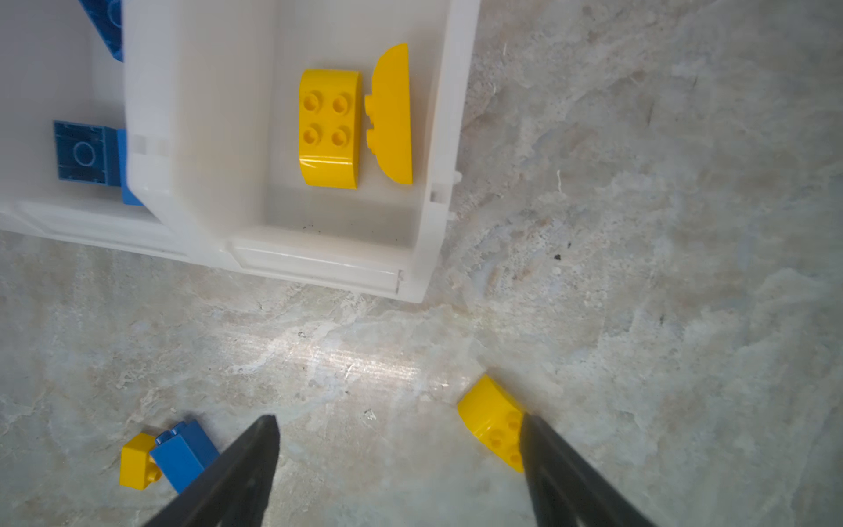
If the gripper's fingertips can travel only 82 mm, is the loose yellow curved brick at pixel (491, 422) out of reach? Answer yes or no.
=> yes
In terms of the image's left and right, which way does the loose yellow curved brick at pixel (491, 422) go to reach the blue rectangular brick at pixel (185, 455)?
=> left
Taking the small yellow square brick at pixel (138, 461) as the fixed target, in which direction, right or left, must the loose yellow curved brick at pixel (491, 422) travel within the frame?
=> left
